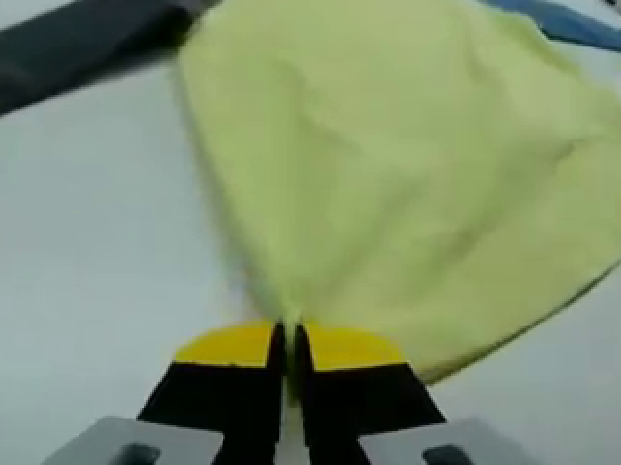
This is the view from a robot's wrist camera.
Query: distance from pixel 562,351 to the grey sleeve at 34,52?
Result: 35.5 centimetres
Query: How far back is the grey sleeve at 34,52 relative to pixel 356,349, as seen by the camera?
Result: 11.9 centimetres
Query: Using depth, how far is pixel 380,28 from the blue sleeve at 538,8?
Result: 28.5 centimetres
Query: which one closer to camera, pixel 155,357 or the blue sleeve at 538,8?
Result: Pixel 155,357
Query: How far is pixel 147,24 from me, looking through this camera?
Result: 24.2 centimetres
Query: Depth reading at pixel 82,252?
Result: 15.9 centimetres
